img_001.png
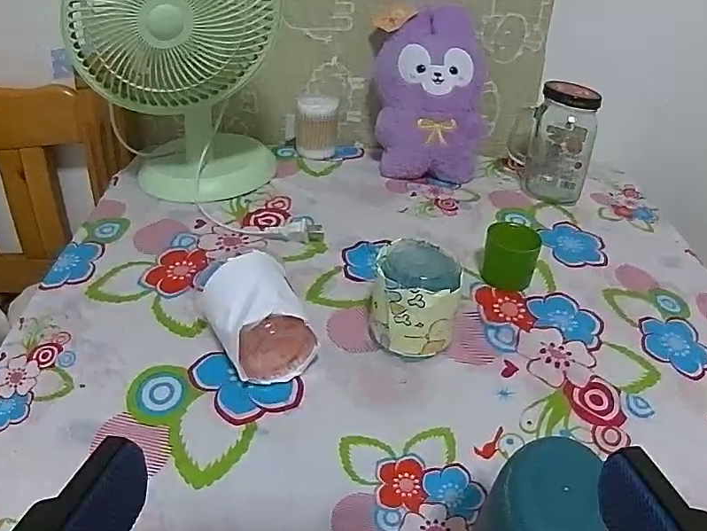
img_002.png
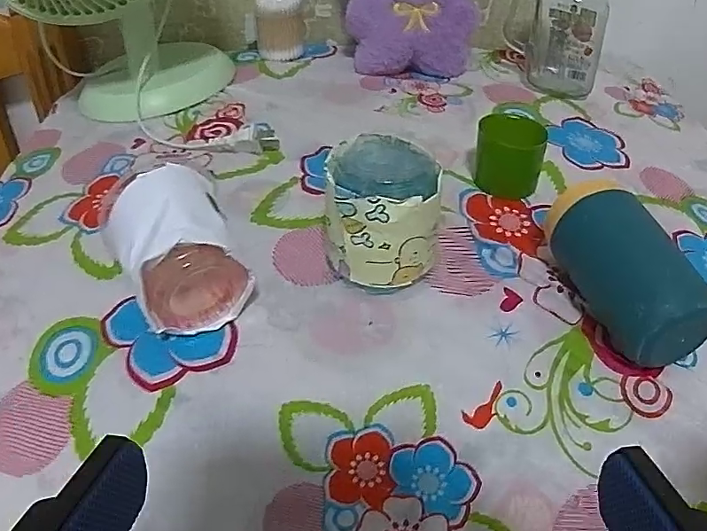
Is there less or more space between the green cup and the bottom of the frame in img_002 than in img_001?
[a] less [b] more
b
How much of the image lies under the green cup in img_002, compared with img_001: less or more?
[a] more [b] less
a
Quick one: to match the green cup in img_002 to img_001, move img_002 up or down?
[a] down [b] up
a
